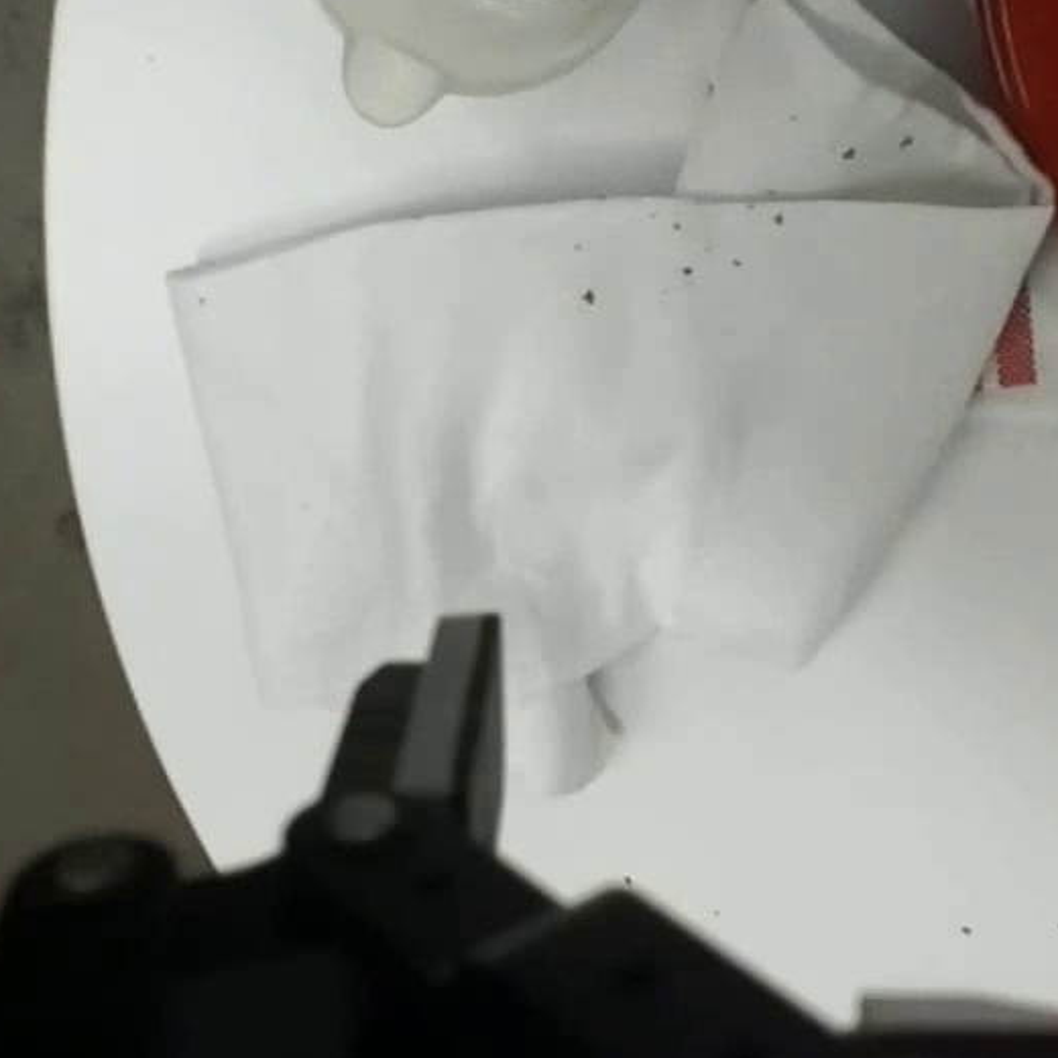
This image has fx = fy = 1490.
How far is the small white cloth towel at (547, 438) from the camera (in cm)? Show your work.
Physical size ≈ 27.8 cm
Opposite edges: (242, 600), (1042, 177)
Size in the image = √((1042 − 242)² + (600 − 177)²) = 905 px
Depth = focal length × physical size / size in the image = 1490 × 27.8 / 905 = 45.8 cm
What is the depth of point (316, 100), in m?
0.42
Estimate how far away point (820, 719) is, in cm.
48.5
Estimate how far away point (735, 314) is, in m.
0.42
